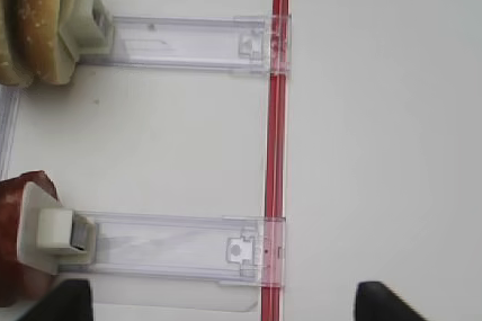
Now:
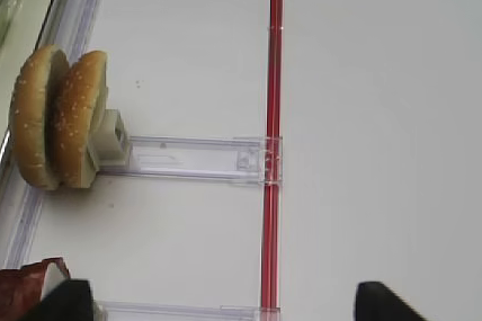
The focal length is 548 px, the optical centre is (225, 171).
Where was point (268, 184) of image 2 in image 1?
[274, 74]
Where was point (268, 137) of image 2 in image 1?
[275, 16]
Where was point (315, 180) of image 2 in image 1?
[329, 68]
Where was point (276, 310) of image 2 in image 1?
[281, 220]
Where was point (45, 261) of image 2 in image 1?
[23, 177]
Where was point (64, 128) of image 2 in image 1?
[29, 17]
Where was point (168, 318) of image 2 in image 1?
[165, 228]
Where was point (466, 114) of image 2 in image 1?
out of view
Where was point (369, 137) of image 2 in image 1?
[394, 14]
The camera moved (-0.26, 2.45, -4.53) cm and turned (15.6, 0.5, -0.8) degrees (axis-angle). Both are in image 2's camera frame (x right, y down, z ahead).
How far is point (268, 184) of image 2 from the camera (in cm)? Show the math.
In image 1: (274, 74)
Lens distortion: small
Corrected for the turn = (274, 74) rotated by (-15.6, -0.5, 0.8) degrees = (269, 225)
Disparity in y = 225 - 184 = 41 px
Pixels from centre = 225 - 171 = 54 px
Depth = (focal length × move down - pixels from centre × move ahead) / disparity = (548 × 2.45 - 54 × (-4.53)) / 41 = (1342.6 - (-244.62)) / 41 = 1587.22 / 41 = 38.7 cm
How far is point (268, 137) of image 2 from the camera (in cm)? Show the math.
In image 1: (275, 16)
Lens distortion: small
Corrected for the turn = (275, 16) rotated by (-15.6, -0.5, 0.8) degrees = (269, 170)
Disparity in y = 170 - 137 = 33 px
Pixels from centre = 170 - 171 = -1 px
Depth = (focal length × move down - pixels from centre × move ahead) / disparity = (548 × 2.45 - (-1) × (-4.53)) / 33 = (1342.6 - 4.53) / 33 = 1338.07 / 33 = 40.5 cm
